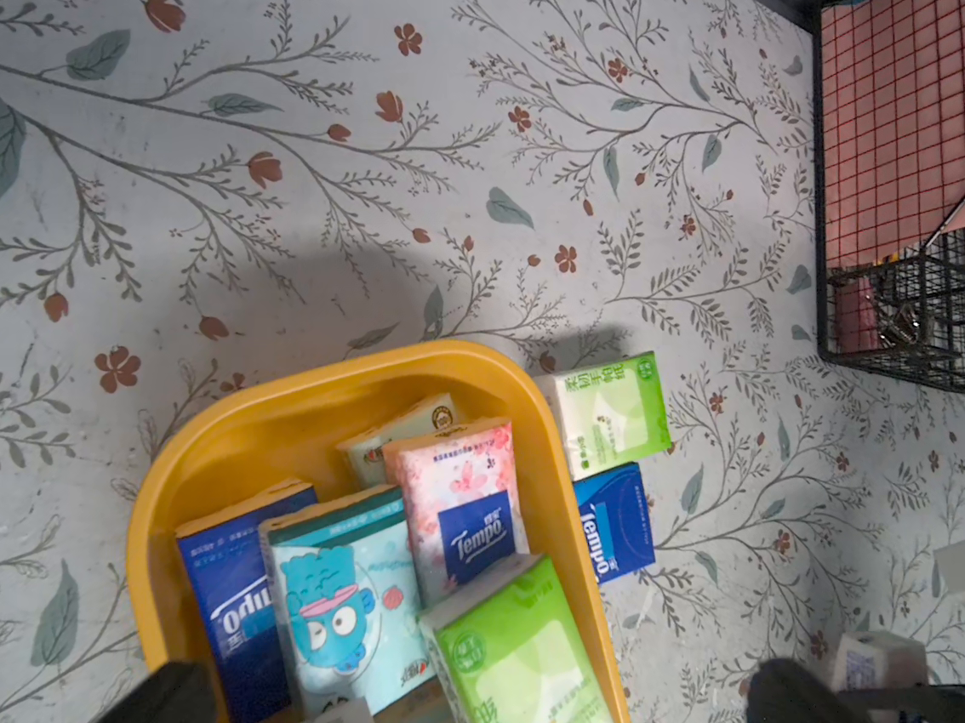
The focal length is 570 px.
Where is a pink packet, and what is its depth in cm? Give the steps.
Position in the image: (451, 469)
Opposite edges: (408, 525), (517, 497)
Span in pixels = √((517 − 408)² + (525 − 497)²) = 113 px
Physical span ≈ 4.6 cm
Depth = focal length × physical span ÷ span in pixels = 570 × 4.6 ÷ 113 = 23.2 cm
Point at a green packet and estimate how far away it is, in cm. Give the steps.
Position in the image: (502, 636)
Opposite edges: (455, 719), (591, 667)
Span in pixels = √((591 − 455)² + (719 − 667)²) = 146 px
Physical span ≈ 5.3 cm
Depth = focal length × physical span ÷ span in pixels = 570 × 5.3 ÷ 146 = 20.7 cm
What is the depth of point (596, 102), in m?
0.357
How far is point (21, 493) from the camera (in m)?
0.211
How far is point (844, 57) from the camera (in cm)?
44.4
